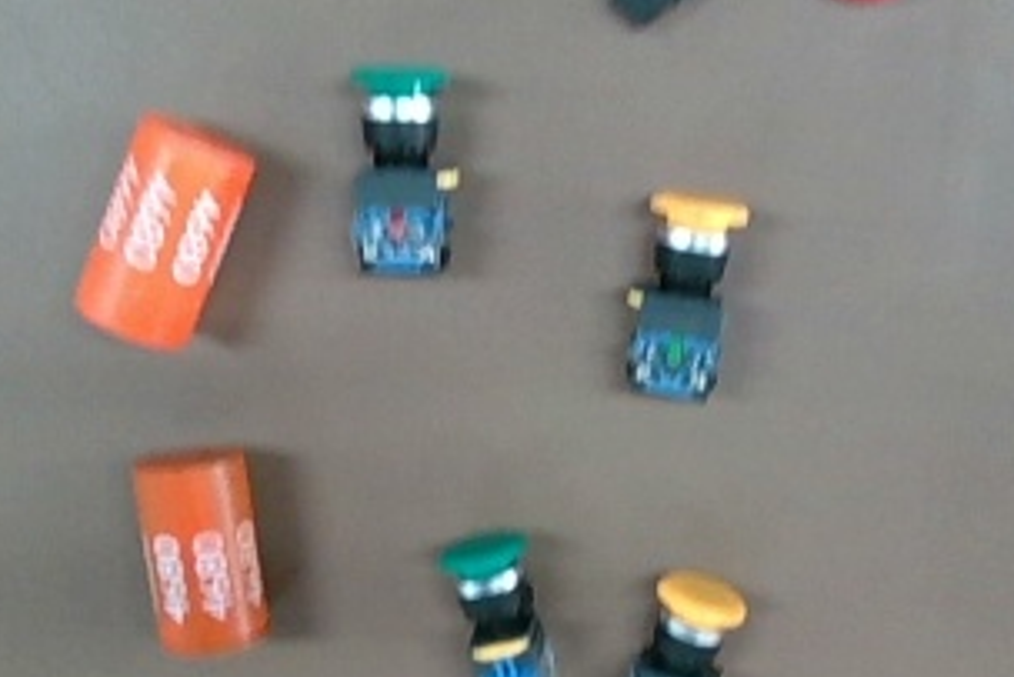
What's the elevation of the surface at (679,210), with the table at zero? 0.030 m
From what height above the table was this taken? 0.538 m
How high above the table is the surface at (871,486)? 0.000 m
